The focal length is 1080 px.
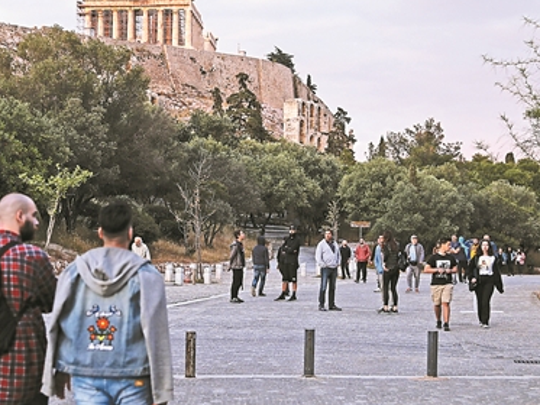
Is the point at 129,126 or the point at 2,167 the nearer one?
the point at 2,167

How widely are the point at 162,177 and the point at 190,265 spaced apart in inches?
565

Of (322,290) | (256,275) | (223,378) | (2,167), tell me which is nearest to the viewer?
(223,378)

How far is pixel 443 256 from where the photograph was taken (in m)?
18.6

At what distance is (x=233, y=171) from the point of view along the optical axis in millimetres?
77985

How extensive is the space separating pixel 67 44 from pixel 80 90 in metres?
4.71

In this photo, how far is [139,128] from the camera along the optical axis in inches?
2409

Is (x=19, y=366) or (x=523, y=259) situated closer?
(x=19, y=366)

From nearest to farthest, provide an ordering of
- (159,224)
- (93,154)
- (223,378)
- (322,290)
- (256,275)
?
(223,378) < (322,290) < (256,275) < (93,154) < (159,224)

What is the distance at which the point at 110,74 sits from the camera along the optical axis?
62920mm

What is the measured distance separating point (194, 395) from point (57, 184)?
122 ft

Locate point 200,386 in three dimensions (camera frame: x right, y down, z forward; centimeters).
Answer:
(-71, 189, 1098)

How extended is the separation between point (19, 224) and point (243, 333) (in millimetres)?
12563

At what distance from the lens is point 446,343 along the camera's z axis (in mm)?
16896

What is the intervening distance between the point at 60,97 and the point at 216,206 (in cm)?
1322

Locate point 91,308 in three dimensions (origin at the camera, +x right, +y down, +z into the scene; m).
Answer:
(-0.88, 0.53, 5.30)

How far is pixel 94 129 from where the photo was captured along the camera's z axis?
181 ft

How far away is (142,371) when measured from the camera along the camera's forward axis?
5236mm

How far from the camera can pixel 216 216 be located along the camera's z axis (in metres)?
67.2

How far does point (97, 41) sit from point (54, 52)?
366 cm

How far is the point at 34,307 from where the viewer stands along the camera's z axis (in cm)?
561

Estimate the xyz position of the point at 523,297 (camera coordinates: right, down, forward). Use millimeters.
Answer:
(7532, 2830, 32425)

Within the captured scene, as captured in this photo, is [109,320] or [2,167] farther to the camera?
[2,167]
